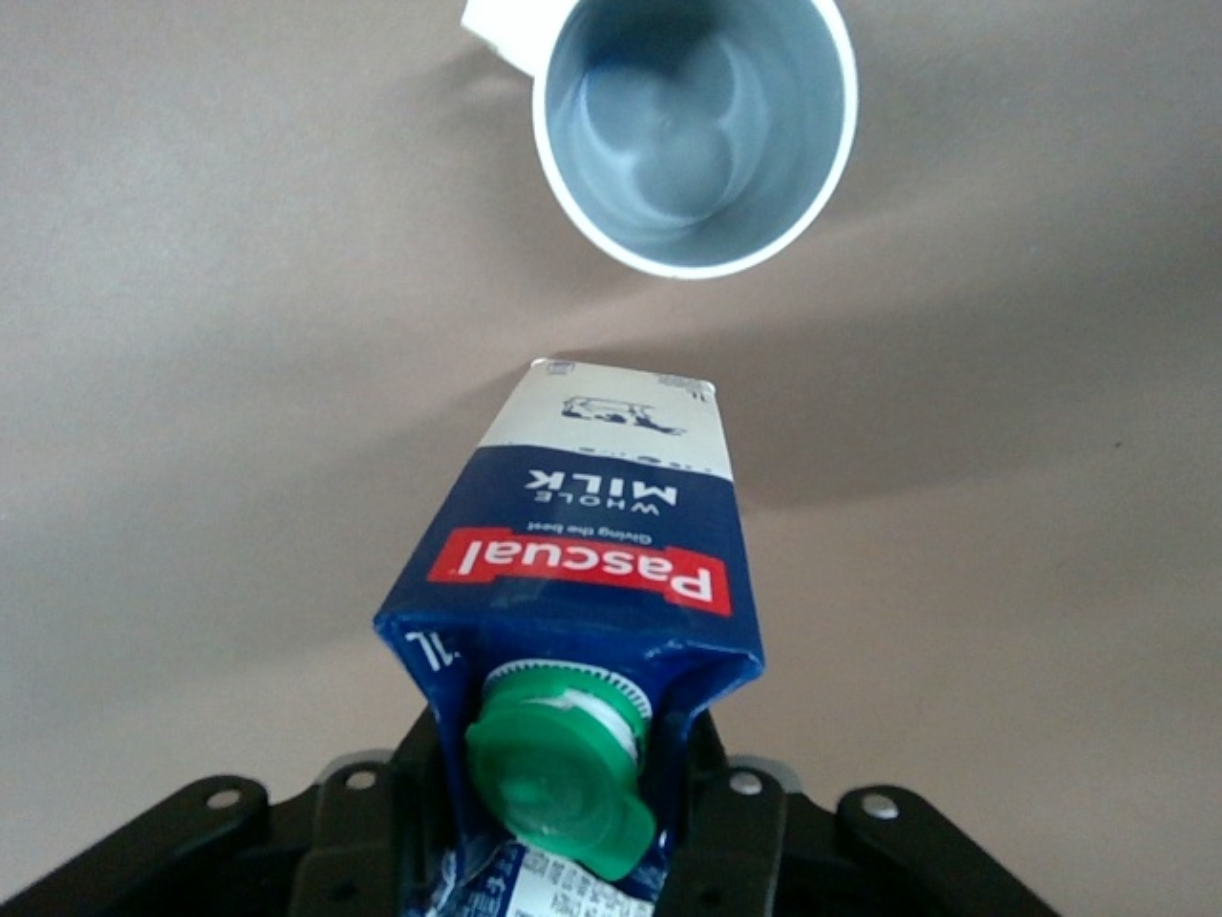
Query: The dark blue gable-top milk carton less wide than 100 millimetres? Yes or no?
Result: yes
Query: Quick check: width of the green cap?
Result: about 29 millimetres
